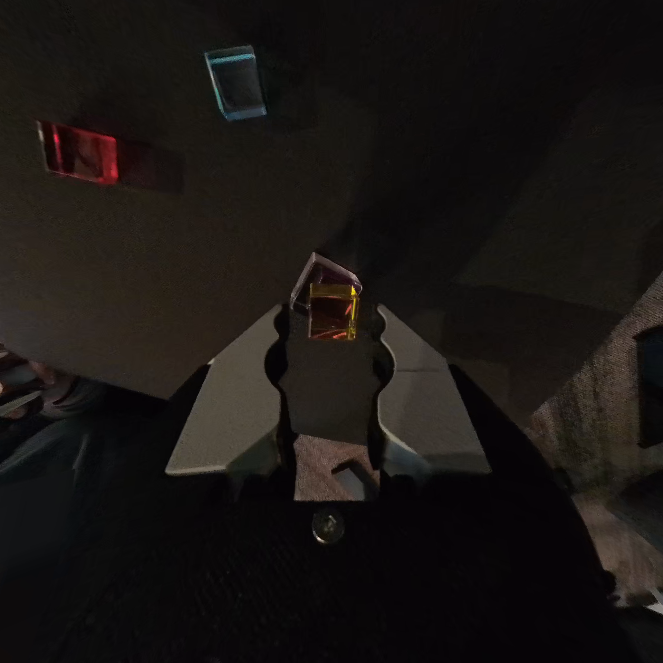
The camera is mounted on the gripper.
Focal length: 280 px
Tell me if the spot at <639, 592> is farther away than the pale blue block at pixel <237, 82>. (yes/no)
Yes
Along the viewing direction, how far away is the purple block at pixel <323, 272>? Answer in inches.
It's 8.2 in away.
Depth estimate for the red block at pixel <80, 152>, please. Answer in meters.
Depth: 0.156 m.
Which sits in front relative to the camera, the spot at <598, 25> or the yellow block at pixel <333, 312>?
The yellow block at pixel <333, 312>.
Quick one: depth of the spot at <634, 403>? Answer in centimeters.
I'd estimate 96.7 cm.
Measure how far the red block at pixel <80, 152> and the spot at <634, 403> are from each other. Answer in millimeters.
About 1486 mm.
